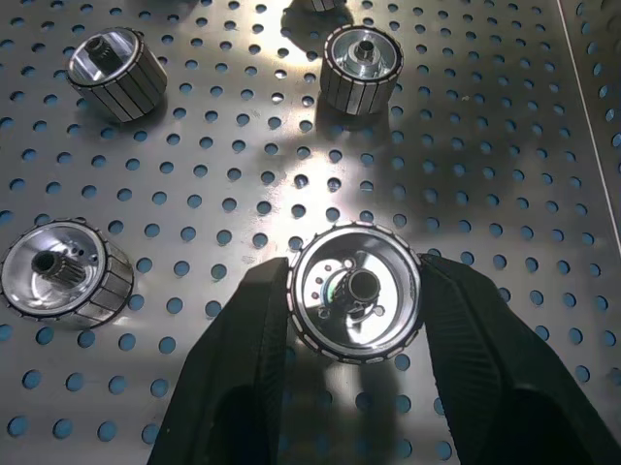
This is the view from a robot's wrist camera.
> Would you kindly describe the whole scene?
Two dark gripper fingers are positioned around a shiny metal part with a hollow center. Several similar parts with ridged sides stand around it on a shiny surface full of small holes. A bright light reflects off the metal.
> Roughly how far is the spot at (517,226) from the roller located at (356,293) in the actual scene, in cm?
~11 centimetres.
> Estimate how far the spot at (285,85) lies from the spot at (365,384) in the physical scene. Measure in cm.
~14 centimetres.
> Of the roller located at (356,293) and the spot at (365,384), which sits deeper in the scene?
The spot at (365,384).
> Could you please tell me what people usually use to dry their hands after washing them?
A towel
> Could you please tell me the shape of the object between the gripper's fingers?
Round and cylindrical
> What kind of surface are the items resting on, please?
A perforated metal sheet
